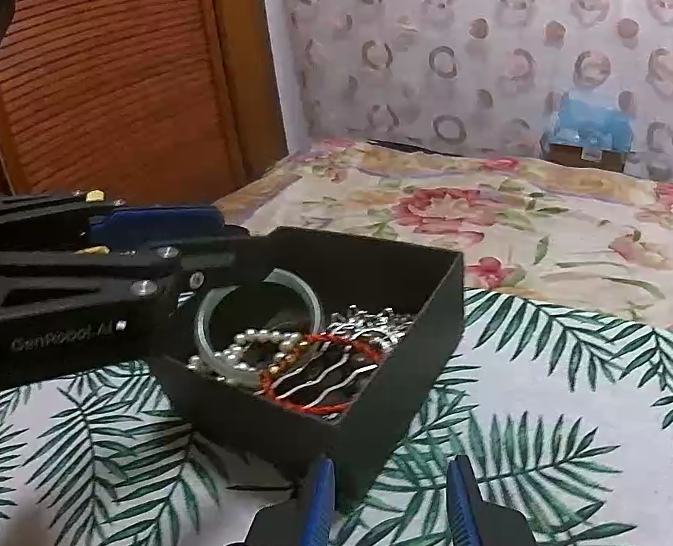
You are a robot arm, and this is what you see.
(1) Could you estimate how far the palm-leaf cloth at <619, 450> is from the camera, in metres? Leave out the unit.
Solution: 0.180
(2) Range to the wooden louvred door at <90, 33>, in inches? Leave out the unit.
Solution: 36.0
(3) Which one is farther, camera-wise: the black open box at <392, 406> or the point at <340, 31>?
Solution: point at <340, 31>
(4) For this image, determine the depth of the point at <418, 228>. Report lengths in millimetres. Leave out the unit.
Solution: 1035
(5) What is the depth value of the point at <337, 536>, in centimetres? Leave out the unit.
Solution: 17.6
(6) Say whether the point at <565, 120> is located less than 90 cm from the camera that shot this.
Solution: No
